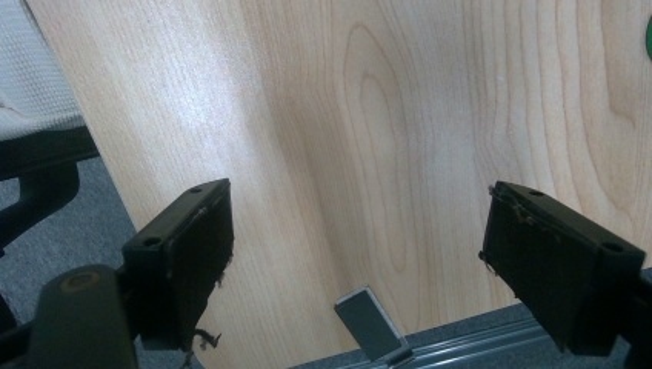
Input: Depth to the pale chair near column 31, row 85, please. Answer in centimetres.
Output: The pale chair near column 31, row 85 sits 19.0 centimetres from the camera.
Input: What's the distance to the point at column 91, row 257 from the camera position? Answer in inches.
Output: Seen from the camera, the point at column 91, row 257 lies at a depth of 33.5 inches.
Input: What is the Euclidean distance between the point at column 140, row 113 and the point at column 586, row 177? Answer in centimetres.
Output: Measured point to point, the point at column 140, row 113 and the point at column 586, row 177 are 22.4 centimetres apart.
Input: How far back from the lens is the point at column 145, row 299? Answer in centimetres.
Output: Seen from the camera, the point at column 145, row 299 lies at a depth of 7.0 centimetres.
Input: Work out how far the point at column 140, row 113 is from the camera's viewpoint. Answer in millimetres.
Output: The depth of the point at column 140, row 113 is 147 millimetres.
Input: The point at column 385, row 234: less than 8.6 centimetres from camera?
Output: Nope.
